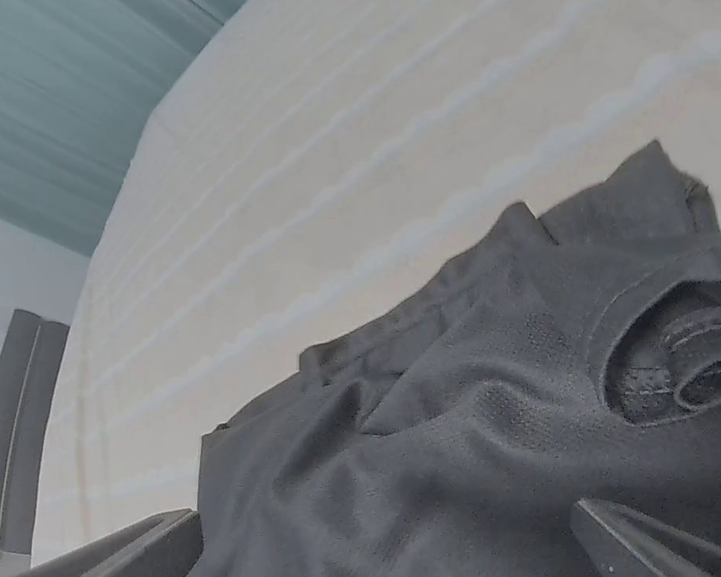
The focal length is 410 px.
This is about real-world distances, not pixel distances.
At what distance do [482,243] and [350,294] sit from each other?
8.7 centimetres

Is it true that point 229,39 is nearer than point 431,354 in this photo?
No

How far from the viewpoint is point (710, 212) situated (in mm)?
114

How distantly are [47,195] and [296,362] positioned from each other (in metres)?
2.299

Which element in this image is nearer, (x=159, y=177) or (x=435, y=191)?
(x=435, y=191)

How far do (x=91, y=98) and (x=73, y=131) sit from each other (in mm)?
207

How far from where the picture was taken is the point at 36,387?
1.729 metres

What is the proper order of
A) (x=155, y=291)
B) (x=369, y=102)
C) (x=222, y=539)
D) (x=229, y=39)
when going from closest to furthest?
1. (x=222, y=539)
2. (x=369, y=102)
3. (x=155, y=291)
4. (x=229, y=39)

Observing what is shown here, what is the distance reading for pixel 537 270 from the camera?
0.137 meters

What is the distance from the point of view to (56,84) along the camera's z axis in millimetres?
1369

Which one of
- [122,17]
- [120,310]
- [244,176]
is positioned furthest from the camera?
[122,17]

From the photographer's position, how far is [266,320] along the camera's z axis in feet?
0.895

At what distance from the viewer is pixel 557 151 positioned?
0.171 metres

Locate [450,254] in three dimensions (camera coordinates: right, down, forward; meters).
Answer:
(0.042, -0.016, 0.191)

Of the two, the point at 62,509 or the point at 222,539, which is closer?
the point at 222,539

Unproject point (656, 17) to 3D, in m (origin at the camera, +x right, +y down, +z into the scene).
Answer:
(0.148, -0.140, 0.156)

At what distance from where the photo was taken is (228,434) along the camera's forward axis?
22.0 centimetres

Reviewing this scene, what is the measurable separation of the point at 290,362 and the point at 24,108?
2027 mm

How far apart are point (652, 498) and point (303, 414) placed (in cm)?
13.8

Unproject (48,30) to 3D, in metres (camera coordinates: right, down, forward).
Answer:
(-1.185, -0.989, 1.178)

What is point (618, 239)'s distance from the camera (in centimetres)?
12.5

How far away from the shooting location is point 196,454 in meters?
0.273

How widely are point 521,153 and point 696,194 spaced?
3.35 inches
